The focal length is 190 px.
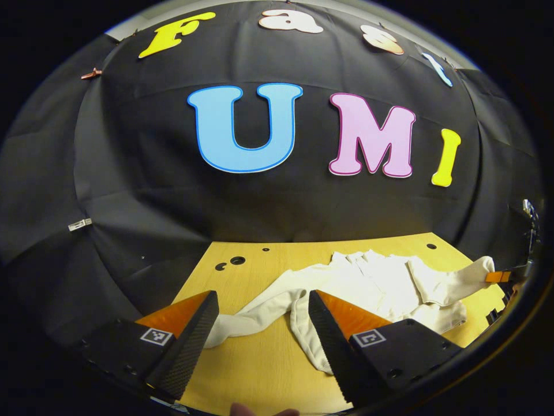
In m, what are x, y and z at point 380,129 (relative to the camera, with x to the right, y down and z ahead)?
(0.343, -0.294, 0.488)

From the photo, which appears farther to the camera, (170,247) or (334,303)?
(170,247)

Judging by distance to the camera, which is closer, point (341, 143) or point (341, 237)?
point (341, 143)

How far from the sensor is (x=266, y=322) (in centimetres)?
34.9

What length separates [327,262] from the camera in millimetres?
606

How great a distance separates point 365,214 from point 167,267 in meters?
0.826

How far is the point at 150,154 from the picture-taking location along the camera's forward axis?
49.8 cm

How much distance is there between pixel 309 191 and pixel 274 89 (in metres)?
0.382

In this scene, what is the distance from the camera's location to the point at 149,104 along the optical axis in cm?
40.9

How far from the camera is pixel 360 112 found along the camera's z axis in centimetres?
46.4

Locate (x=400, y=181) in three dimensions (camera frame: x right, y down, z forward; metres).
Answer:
(0.472, -0.117, 0.581)

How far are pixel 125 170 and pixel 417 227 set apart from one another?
4.191 feet

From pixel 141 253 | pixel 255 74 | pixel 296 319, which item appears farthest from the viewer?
pixel 141 253

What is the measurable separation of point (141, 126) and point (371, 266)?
95.1 cm

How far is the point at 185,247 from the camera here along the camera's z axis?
68.1cm

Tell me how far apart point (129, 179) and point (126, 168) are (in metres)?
0.050

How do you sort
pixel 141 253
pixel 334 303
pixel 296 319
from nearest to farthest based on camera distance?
pixel 334 303 < pixel 296 319 < pixel 141 253

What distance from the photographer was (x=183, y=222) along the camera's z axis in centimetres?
64.1

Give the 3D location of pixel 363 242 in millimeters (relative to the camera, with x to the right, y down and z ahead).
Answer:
(372, 166, 713)

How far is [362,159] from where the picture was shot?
1.772ft

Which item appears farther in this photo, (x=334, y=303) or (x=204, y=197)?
(x=204, y=197)

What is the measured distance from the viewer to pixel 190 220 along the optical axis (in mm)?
639

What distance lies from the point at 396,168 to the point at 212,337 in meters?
0.792
